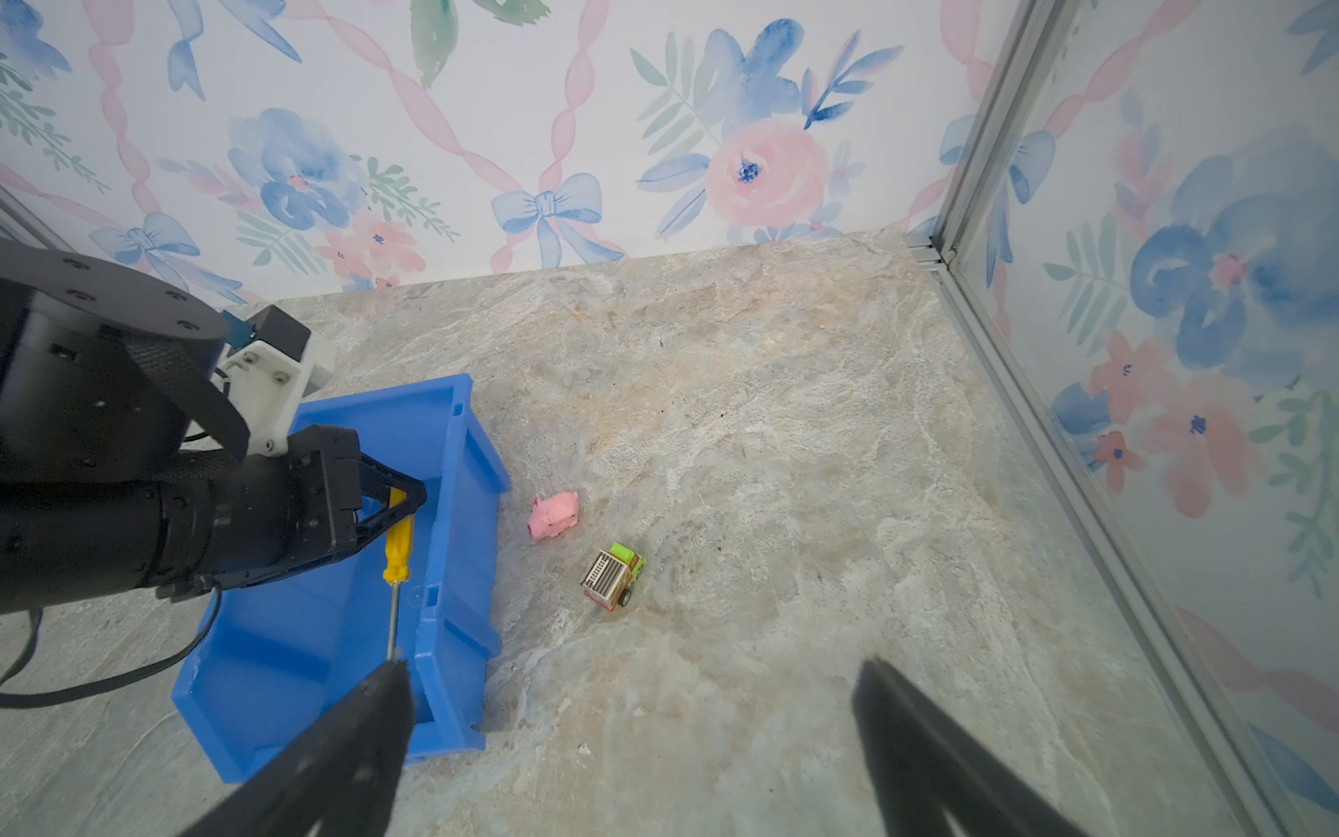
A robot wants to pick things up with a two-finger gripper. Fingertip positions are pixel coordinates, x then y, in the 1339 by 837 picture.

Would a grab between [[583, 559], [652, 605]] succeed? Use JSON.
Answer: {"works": true}

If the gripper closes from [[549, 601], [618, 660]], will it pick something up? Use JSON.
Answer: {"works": false, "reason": "misses"}

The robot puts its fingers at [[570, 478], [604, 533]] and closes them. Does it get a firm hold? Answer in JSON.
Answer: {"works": false, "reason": "slips"}

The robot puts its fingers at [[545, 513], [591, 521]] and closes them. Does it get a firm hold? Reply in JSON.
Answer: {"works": false, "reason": "blocked"}

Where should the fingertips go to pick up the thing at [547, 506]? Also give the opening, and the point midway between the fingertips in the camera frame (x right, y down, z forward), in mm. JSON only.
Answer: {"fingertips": [[563, 483], [594, 539]], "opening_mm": 63, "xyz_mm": [-52, 78, 416]}

